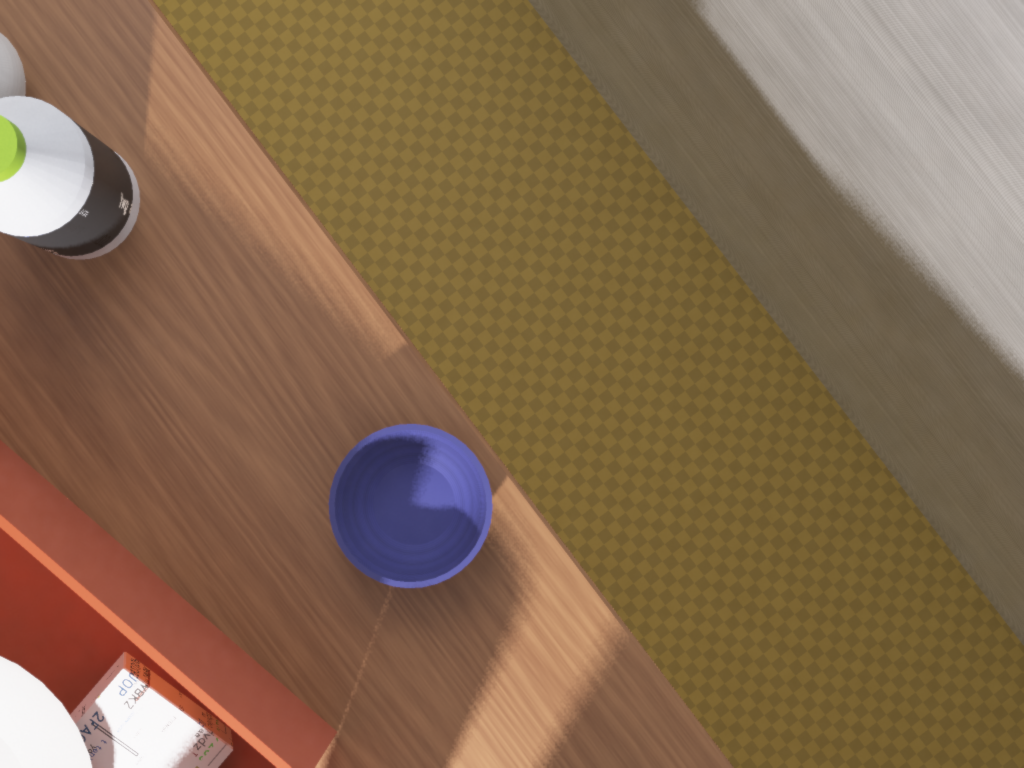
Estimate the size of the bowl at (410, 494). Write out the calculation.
Actual size ≈ 8.3 cm
Endpoints: (410, 424), (410, 587)
Apparent size = 587 - 424 = 163 px
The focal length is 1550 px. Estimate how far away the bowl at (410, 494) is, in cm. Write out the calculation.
Depth = focal length · actual size / apparent size = 1550 · 8.3 / 163 = 78.9 cm
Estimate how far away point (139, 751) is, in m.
0.773
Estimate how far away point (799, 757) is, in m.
1.517
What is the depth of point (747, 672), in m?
1.521
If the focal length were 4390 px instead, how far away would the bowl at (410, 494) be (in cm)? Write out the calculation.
Depth = focal length · actual size / apparent size = 4390 · 8.3 / 163 = 223.5 cm
